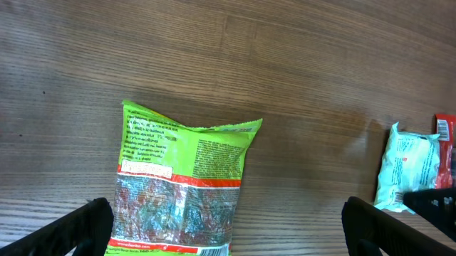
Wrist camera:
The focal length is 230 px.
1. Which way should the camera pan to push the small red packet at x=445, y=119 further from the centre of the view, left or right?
left
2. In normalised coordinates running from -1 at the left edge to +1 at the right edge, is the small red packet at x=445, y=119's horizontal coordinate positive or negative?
positive
